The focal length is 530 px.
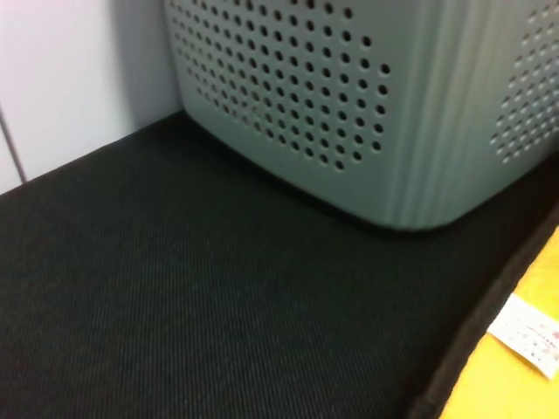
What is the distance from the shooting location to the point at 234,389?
0.765 feet

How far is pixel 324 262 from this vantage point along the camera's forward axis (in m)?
0.292

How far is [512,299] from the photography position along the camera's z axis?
267 millimetres

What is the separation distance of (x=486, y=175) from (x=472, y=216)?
1.37 inches

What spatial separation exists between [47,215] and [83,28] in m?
0.118

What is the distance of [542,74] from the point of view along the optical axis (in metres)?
0.269

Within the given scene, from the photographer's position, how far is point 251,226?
0.315 m

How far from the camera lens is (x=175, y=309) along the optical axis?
26.8 centimetres

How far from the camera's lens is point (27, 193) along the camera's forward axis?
343 millimetres

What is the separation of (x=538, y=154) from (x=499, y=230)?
0.200ft

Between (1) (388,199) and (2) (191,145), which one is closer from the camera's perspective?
(1) (388,199)

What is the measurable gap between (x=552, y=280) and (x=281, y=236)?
0.472 ft

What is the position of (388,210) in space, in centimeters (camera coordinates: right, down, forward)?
(6.2, -0.1, 29.1)

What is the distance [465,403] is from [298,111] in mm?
166

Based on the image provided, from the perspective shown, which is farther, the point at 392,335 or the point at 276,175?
the point at 276,175

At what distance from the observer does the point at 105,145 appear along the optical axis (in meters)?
0.384

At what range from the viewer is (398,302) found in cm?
27.0

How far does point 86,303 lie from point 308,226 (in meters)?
0.129

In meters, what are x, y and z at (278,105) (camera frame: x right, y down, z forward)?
(0.003, -0.061, 0.303)

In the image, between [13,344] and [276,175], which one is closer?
[13,344]

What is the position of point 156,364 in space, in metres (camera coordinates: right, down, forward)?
(-0.053, 0.070, 0.244)
